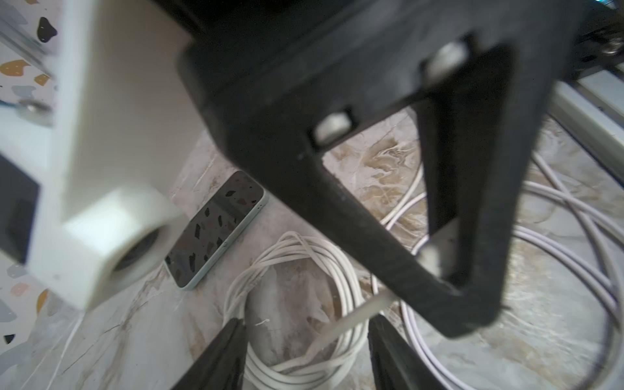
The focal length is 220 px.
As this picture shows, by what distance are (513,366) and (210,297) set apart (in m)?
0.26

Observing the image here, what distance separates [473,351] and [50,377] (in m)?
0.47

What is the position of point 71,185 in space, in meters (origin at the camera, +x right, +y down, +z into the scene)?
(-0.052, -0.004, 0.048)

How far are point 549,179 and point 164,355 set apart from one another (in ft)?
1.30

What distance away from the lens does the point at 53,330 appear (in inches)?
11.97

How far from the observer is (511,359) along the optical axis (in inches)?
5.74

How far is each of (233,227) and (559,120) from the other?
0.34m

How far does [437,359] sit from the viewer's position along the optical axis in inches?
6.21

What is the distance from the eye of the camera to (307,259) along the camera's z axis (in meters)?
0.22

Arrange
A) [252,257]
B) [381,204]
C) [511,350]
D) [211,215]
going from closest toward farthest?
1. [511,350]
2. [381,204]
3. [252,257]
4. [211,215]

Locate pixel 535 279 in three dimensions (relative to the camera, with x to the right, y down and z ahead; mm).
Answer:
(167, 52, 160)

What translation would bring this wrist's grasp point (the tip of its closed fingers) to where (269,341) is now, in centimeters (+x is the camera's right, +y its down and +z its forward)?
(-3.5, 6.9, 10.7)

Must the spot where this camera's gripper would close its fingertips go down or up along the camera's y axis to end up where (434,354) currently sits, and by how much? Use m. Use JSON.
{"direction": "down", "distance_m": 0.053}

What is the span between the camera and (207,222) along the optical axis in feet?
0.92

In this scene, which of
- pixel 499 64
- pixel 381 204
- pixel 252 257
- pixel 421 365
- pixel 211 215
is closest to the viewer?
pixel 499 64

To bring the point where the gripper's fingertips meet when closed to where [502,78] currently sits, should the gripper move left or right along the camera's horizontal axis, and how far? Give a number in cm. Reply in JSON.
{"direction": "right", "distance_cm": 3.6}

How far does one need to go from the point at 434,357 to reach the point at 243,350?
14.3 cm

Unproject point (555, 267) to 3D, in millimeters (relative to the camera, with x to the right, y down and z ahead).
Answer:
(180, 43, 159)

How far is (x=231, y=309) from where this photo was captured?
21.8cm

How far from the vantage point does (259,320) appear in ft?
0.70

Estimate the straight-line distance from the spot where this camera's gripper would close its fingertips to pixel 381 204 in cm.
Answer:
15.6

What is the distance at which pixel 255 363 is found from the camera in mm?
188

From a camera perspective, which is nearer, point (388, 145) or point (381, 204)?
point (381, 204)

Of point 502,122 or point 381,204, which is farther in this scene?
point 381,204

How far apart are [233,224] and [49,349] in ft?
0.99

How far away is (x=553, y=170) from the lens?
0.19m

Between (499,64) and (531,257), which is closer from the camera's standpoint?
(499,64)
